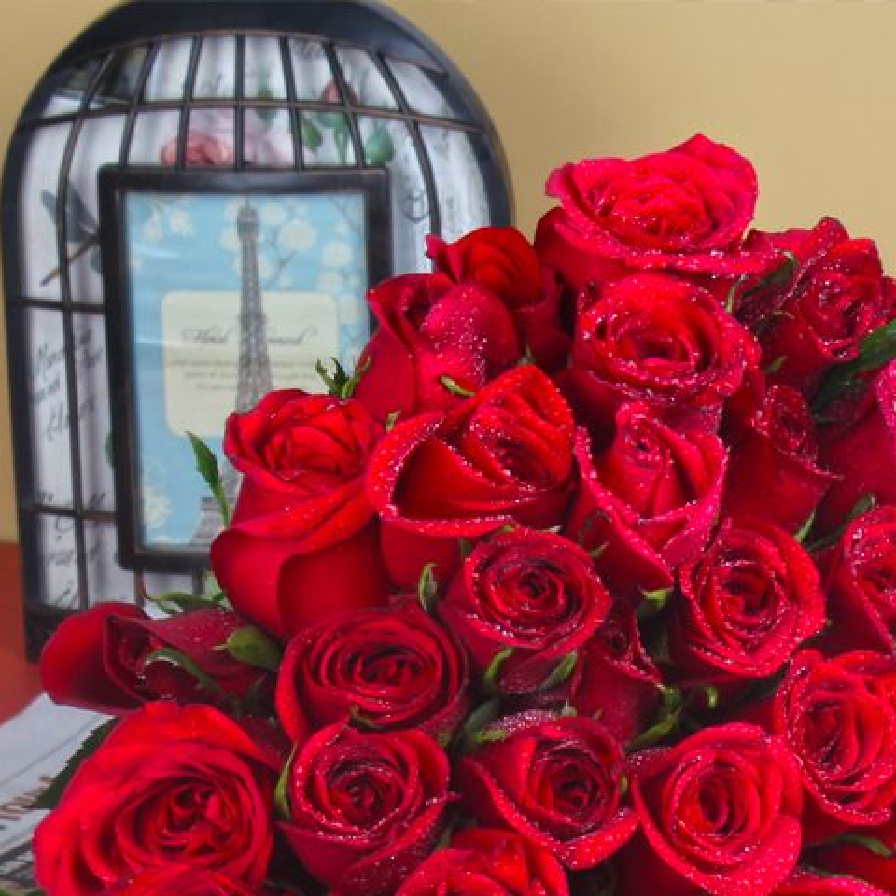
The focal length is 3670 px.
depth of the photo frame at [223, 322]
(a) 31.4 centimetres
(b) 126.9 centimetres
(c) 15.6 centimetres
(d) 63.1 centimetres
b
